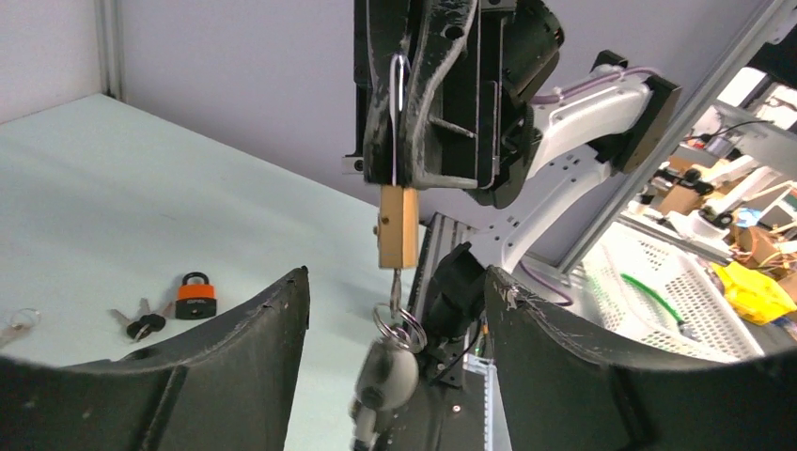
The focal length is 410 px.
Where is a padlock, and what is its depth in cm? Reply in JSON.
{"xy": [195, 304], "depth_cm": 48.1}
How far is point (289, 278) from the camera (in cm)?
12.9
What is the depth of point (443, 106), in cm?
18.5
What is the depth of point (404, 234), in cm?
12.5
